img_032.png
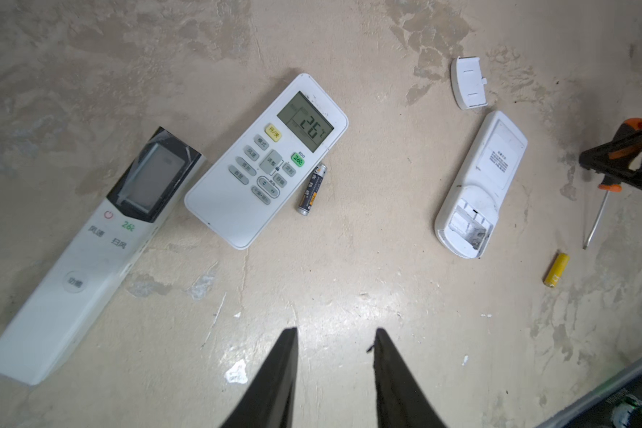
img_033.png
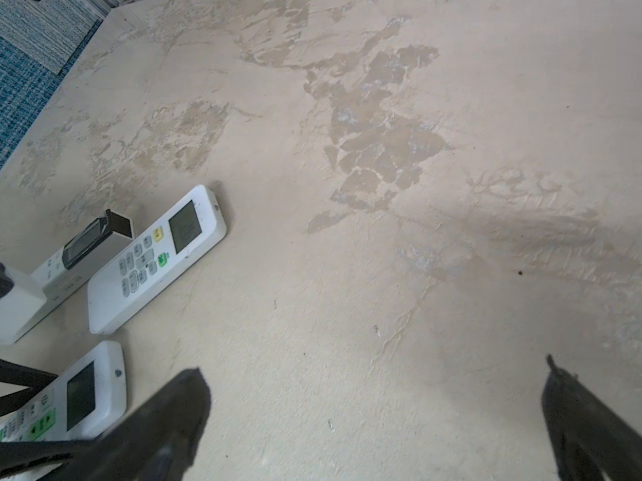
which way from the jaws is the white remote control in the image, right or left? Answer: left
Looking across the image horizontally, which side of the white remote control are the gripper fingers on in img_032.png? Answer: left
